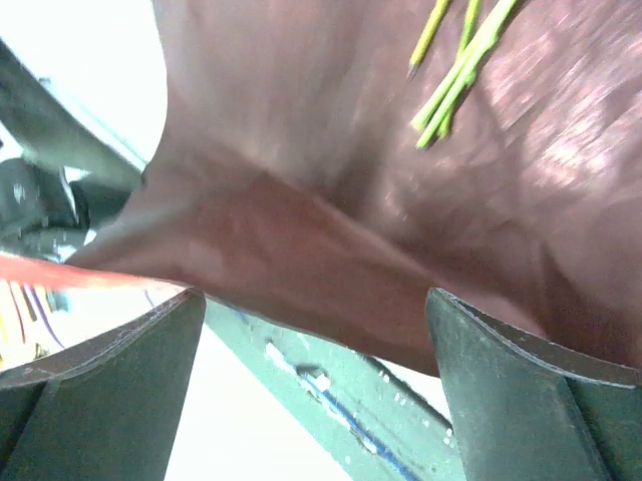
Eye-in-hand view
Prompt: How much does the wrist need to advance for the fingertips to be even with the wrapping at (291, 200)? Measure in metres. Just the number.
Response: 0.133

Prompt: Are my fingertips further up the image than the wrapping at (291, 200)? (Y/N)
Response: N

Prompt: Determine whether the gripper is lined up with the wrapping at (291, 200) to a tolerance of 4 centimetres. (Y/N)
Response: N

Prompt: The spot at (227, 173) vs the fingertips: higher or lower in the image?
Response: higher

